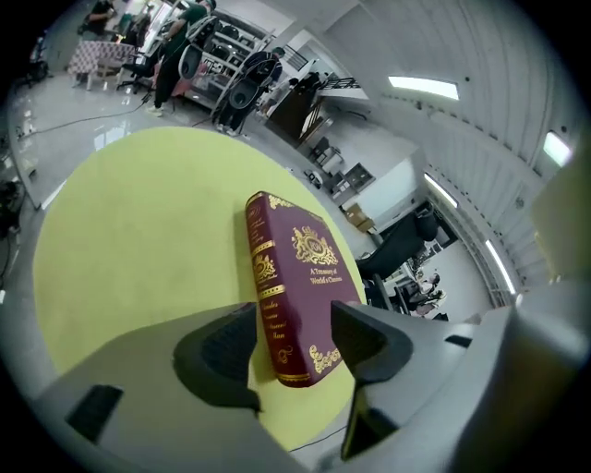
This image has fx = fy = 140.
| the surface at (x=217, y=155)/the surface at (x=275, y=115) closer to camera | The surface at (x=217, y=155). |
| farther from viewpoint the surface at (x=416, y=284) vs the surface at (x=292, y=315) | The surface at (x=416, y=284). |
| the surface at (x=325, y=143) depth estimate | 149.0 in. |
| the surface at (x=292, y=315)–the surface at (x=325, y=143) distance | 188.4 in. |
